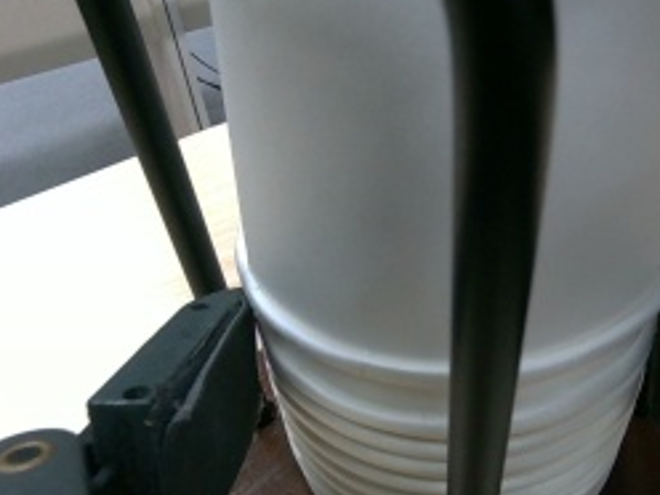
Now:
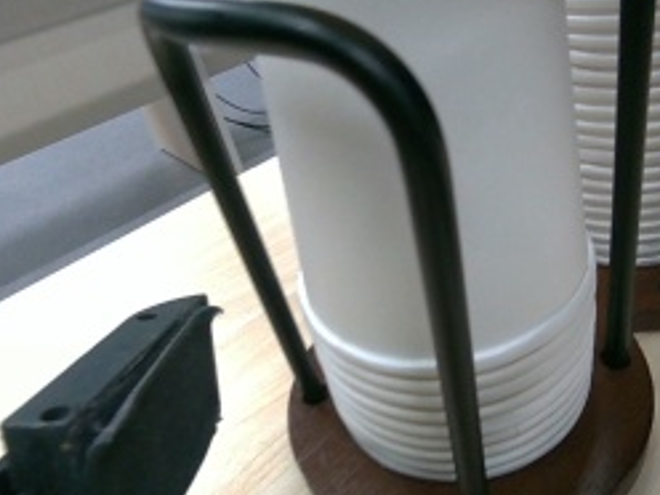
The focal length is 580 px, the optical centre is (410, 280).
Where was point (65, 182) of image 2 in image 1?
[18, 126]
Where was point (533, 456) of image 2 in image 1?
out of view
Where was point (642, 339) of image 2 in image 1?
out of view
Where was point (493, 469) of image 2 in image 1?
out of view
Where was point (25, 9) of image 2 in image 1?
out of view
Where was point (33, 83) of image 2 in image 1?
out of view
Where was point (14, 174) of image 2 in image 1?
out of view
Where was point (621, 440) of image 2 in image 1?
out of view
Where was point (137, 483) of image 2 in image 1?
on the gripper
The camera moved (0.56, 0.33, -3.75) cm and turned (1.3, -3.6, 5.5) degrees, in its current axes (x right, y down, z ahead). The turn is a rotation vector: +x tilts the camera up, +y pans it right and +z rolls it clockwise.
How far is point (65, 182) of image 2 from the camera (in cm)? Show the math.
Same point in image 1: (18, 126)
Lens distortion: small
Corrected for the turn = (18, 126) rotated by (-1.3, 3.6, -5.5) degrees = (59, 181)
Shift in x = 59 - 65 = -6 px, too small to triangulate
Estimated depth ≈ 180.0 cm
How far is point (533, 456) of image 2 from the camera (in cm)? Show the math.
Same point in image 1: out of view, so can't triangulate
Estimated depth ≈ 14.5 cm
